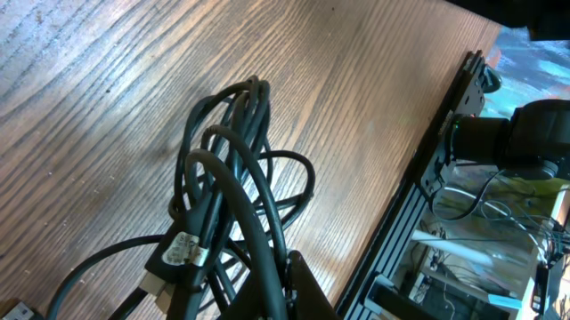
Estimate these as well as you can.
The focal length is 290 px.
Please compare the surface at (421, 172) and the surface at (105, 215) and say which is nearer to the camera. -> the surface at (105, 215)
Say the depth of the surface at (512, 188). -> 128.9 cm
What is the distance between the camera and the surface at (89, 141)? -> 18.5 cm
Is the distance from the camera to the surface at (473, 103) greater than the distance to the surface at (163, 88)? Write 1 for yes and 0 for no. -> 1
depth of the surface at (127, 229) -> 20.7 cm
